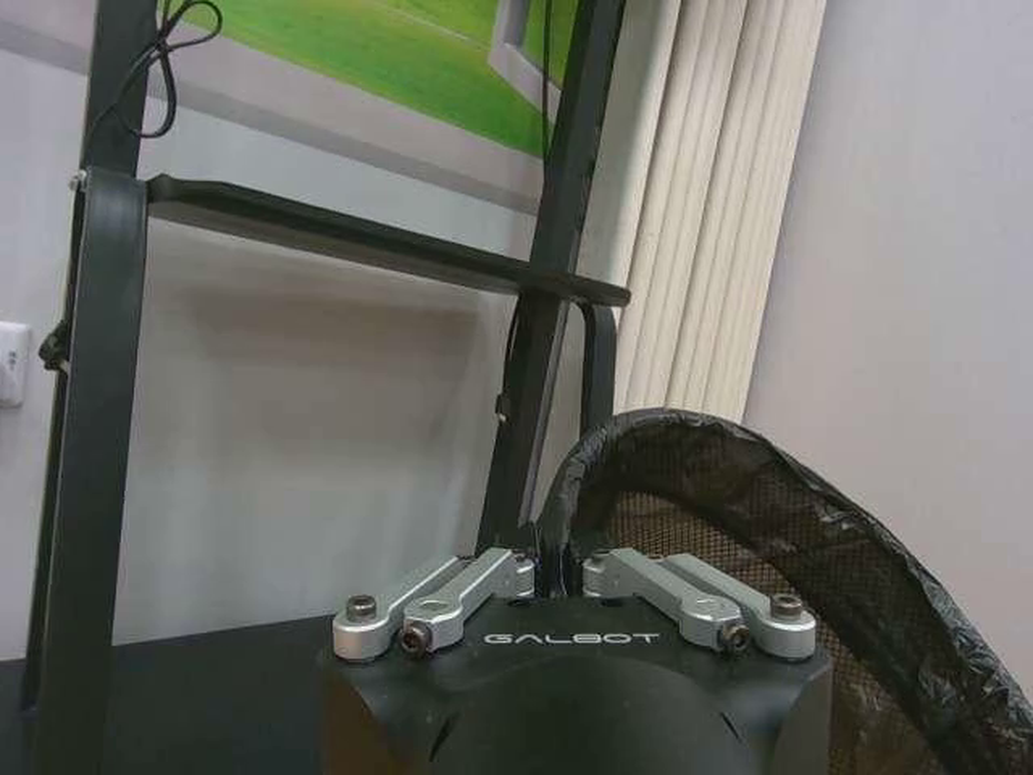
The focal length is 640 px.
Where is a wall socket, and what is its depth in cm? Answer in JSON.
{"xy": [12, 331], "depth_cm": 63.5}
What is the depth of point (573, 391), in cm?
94.2
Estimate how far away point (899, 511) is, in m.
0.952
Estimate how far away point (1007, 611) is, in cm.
84.6
